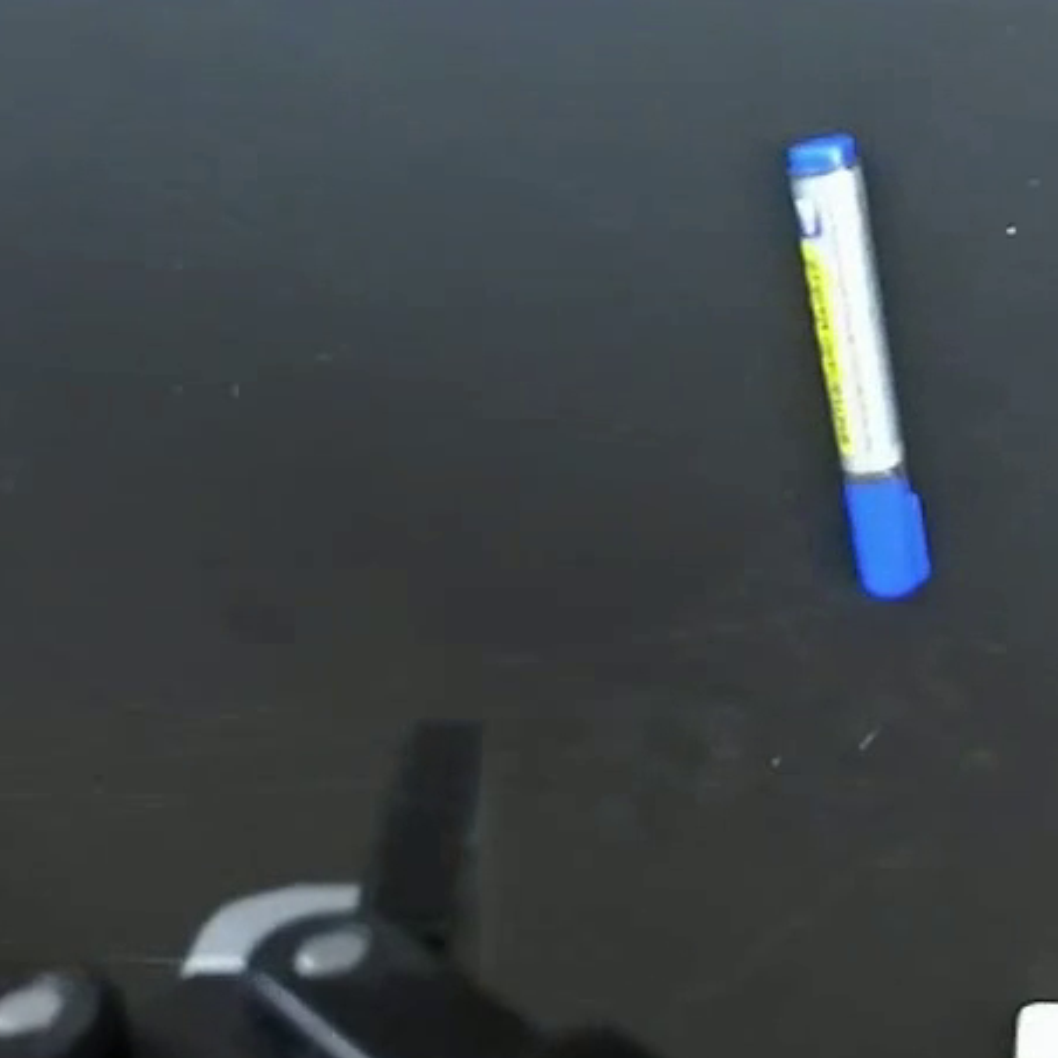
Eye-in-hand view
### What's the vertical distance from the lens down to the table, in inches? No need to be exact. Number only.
18

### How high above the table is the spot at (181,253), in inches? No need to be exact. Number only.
0

